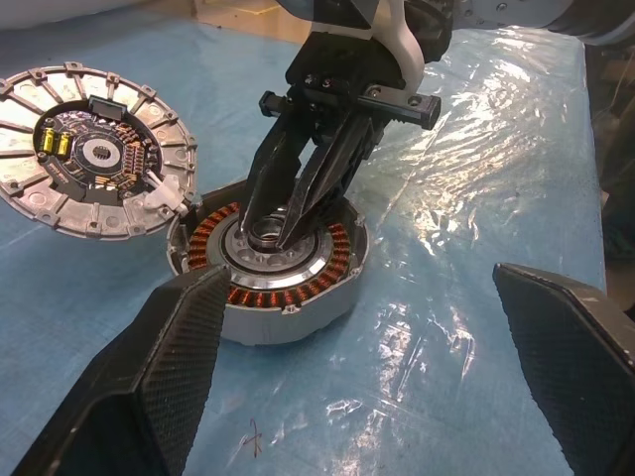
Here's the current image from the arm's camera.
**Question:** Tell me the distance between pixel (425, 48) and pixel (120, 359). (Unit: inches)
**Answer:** 7.9 inches

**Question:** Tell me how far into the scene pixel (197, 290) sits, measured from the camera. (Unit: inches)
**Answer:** 3.2 inches

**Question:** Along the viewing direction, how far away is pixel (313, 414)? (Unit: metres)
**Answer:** 0.156 metres

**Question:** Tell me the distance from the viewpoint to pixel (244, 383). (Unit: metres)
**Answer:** 0.164 metres

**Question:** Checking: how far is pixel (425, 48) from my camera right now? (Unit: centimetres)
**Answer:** 19.8 centimetres

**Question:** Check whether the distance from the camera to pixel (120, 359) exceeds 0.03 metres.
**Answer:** yes

